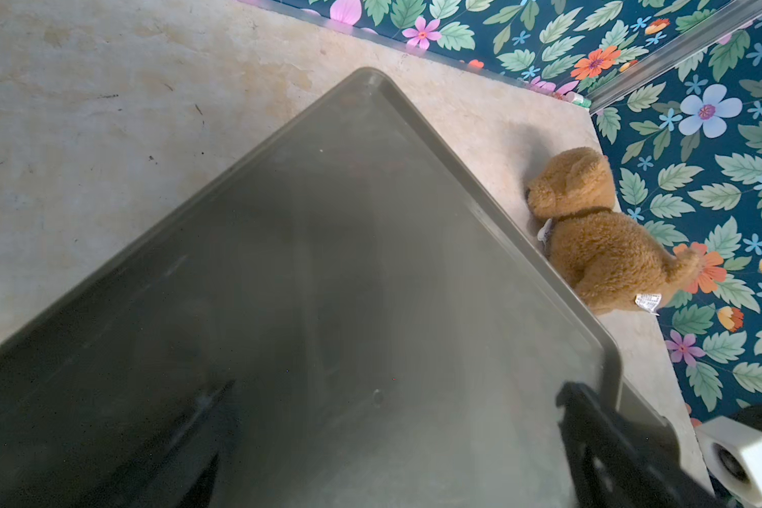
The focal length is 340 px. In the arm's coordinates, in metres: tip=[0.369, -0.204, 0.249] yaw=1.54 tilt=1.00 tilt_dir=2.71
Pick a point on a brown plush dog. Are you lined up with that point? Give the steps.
Brown plush dog: at (609, 260)
Where the gripper would land, going straight down: (362, 395)
Gap right in the picture ~ 0.381 m
Gap up in the picture ~ 0.125 m
Picture right, in the arm's axes = (cos(yaw), sin(yaw)) = (cos(1.54), sin(1.54)) = (0.031, 1.000)
Picture up, in the arm's axes = (-sin(yaw), cos(yaw)) = (-1.000, 0.031)
Move = gap right * picture right + gap up * picture up = 0.381 * (0.031, 1.000) + 0.125 * (-1.000, 0.031) = (-0.113, 0.385) m
Target = tip + move = (0.369, -0.204) + (-0.113, 0.385) = (0.256, 0.181) m
Length of the move = sqrt((-0.113)**2 + 0.385**2) = 0.401 m
Lined up (within 0.02 m)? 0.401 >= 0.02, so no
